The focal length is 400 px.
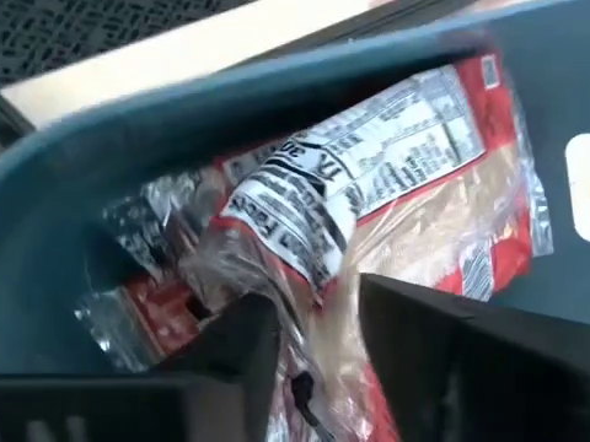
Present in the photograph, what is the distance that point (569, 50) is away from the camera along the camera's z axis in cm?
17.8

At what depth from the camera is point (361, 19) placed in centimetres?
25.3

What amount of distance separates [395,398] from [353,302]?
3.7 centimetres

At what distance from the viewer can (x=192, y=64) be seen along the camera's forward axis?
8.18 inches

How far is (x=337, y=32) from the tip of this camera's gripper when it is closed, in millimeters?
193

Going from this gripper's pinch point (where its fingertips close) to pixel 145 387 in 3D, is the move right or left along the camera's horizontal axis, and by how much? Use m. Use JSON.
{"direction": "left", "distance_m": 0.020}

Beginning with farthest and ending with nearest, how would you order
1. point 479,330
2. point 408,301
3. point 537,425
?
1. point 408,301
2. point 479,330
3. point 537,425

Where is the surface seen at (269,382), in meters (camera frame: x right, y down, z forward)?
(-0.005, 0.034, 0.082)

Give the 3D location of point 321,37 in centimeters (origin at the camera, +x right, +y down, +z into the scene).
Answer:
(1.6, -11.1, 24.1)

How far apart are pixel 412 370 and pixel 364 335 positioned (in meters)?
0.030

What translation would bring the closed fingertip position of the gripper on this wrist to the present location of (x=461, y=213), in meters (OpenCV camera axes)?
(0.054, -0.023, 0.036)

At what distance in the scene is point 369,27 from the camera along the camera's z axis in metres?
0.255

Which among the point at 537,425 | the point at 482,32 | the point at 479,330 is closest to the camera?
the point at 537,425

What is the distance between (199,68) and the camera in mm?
210

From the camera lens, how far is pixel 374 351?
0.303 feet

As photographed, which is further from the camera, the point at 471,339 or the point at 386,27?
the point at 386,27

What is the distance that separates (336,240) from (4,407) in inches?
3.40

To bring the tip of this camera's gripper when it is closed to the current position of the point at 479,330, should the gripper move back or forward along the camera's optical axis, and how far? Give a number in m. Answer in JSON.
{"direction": "back", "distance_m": 0.052}

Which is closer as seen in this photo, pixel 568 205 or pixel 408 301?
pixel 408 301

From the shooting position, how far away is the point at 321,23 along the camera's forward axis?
24.6cm

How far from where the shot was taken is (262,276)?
108 mm

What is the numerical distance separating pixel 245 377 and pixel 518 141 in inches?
6.13

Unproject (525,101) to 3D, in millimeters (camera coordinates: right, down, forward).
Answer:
(113, -59, 199)

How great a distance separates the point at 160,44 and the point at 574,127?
212 mm

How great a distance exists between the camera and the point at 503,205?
16.1cm

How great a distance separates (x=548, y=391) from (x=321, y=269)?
0.077m

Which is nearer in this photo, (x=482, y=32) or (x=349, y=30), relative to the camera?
(x=482, y=32)
